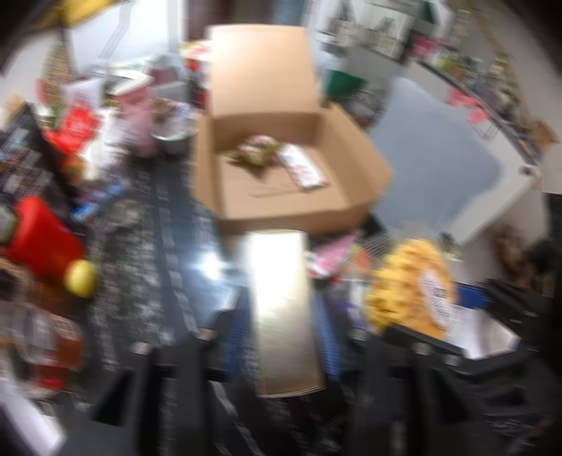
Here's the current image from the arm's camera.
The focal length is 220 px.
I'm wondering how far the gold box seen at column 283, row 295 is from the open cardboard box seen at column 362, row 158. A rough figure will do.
11 inches.
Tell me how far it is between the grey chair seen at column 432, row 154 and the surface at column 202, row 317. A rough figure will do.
27 inches.
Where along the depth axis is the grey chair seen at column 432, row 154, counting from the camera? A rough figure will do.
19 inches.
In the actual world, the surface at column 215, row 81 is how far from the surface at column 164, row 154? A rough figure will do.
8 inches.
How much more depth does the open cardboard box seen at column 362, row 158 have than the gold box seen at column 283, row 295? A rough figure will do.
8 inches.
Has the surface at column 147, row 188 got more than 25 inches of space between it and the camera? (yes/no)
No.
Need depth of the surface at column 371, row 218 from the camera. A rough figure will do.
15 inches.
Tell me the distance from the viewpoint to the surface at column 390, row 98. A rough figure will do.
20 inches.
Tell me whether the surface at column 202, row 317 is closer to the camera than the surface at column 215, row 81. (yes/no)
Yes.
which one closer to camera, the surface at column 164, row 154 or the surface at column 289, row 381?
The surface at column 289, row 381.
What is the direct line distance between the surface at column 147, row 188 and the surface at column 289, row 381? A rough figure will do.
16 inches.
